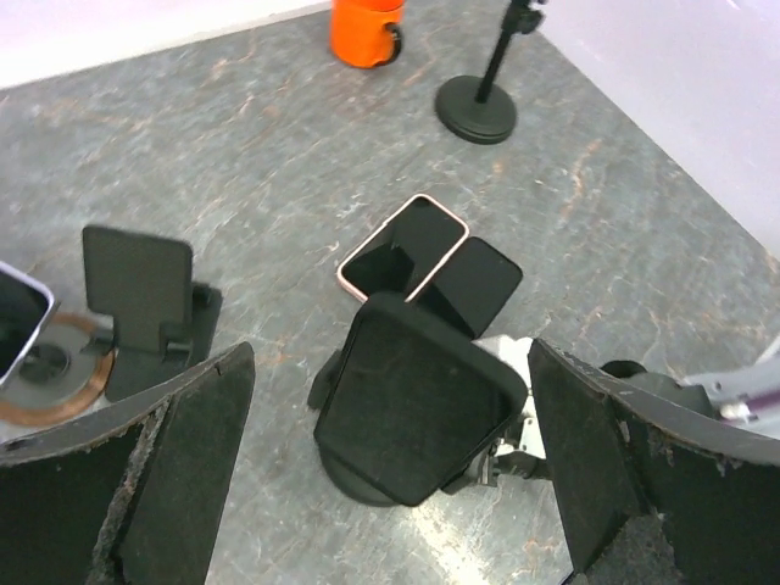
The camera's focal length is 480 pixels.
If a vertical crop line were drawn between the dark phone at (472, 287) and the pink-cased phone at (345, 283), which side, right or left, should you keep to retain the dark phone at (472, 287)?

right

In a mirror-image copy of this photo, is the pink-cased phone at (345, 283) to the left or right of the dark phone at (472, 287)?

right

